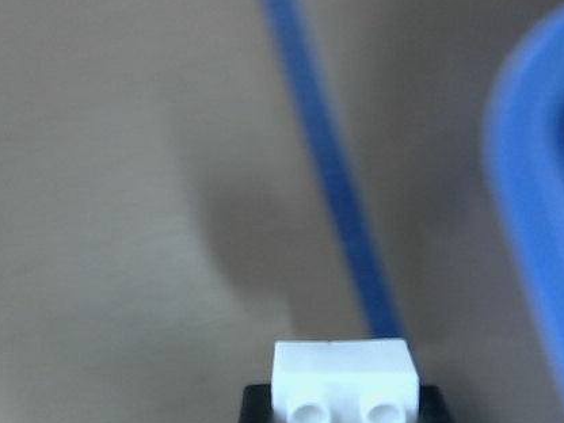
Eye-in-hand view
How far does the held white block at (346, 400) lie from the point of view of this shot? (in cm) Leave out the unit.
14.1
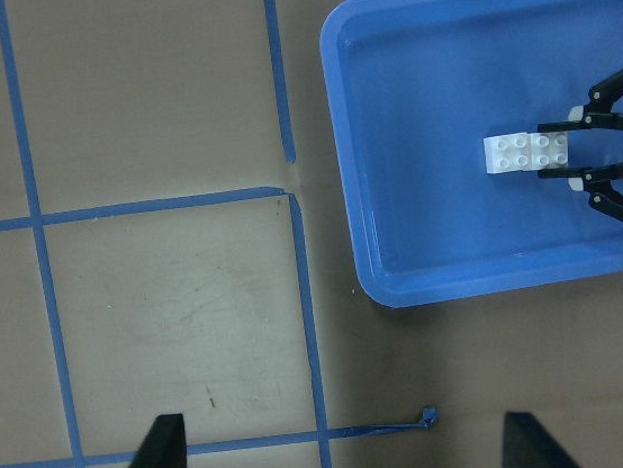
How far does the spot at (588, 21) lie from the point of view of this shot? (in cm) Leave out the unit.
45.8
